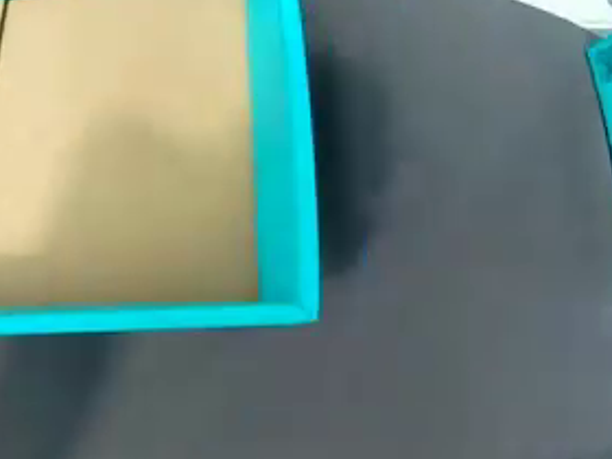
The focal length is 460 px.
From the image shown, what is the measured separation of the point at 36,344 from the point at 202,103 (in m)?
0.221

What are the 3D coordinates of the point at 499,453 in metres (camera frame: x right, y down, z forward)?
(0.188, 0.194, 0.366)

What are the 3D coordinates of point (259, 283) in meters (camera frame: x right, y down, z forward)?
(-0.034, 0.038, 0.329)

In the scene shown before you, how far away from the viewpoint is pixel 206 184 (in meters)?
0.332

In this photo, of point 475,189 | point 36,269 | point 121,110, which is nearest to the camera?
point 36,269

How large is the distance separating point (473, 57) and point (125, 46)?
31.8 centimetres

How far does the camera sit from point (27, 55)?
12.38 inches

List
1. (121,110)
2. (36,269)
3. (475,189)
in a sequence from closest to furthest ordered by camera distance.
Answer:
(36,269) → (121,110) → (475,189)

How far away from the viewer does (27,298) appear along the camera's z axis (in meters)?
0.288

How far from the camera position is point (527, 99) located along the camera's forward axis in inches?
16.88

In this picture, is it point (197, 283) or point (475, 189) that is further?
point (475, 189)

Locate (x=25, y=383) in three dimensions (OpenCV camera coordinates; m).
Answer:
(-0.207, 0.110, 0.282)

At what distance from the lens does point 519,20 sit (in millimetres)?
449

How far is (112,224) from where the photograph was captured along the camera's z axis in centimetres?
31.1

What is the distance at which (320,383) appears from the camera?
33.5 centimetres

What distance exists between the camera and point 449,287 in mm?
373

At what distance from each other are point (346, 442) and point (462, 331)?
0.440ft

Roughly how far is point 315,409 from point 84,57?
333mm

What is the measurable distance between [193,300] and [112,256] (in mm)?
66

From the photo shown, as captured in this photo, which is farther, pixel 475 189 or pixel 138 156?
pixel 475 189

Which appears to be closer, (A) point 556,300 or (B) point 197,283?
(B) point 197,283

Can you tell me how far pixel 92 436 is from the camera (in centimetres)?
28.9

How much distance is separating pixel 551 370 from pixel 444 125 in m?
0.248
